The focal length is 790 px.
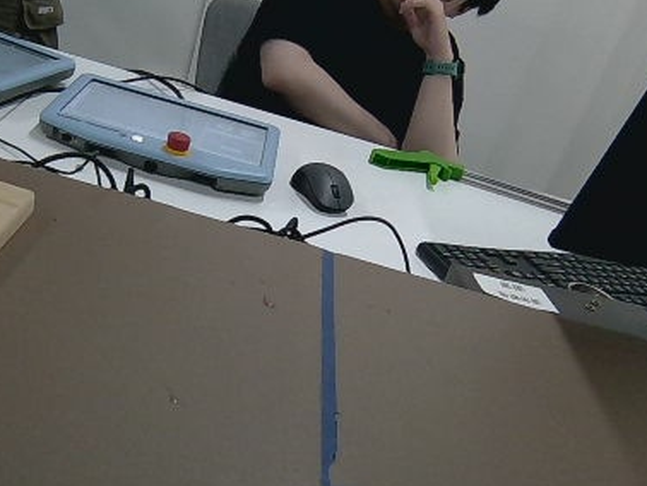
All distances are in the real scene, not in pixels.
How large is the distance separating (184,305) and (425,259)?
497mm

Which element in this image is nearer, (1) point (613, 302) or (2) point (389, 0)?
(1) point (613, 302)

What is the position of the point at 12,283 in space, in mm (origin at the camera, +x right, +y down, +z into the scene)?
(-197, 25, 488)

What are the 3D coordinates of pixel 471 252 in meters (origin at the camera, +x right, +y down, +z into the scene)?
(0.185, 0.012, 1.012)

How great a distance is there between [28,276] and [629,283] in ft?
2.70

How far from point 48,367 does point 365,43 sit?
3.973ft

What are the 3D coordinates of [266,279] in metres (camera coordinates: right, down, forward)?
(-0.044, 0.028, 0.599)

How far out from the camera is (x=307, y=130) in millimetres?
1302

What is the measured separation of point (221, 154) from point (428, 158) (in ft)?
1.38

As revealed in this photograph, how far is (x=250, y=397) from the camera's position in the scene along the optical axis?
466 millimetres

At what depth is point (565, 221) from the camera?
0.73 metres

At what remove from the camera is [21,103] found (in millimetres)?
1028

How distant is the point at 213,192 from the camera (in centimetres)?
96.4

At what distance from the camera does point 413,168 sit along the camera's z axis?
4.195ft

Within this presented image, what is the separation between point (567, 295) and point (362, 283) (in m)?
0.30

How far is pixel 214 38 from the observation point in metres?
1.64

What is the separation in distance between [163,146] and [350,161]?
35.3cm

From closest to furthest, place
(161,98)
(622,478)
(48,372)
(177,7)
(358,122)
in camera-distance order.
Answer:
1. (48,372)
2. (622,478)
3. (161,98)
4. (358,122)
5. (177,7)

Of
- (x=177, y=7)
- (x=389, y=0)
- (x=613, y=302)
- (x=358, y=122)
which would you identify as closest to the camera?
(x=613, y=302)

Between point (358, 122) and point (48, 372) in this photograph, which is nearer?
point (48, 372)

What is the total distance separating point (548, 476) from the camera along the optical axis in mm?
493

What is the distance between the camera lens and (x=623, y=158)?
0.70 m

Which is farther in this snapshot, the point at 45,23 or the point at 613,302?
the point at 45,23
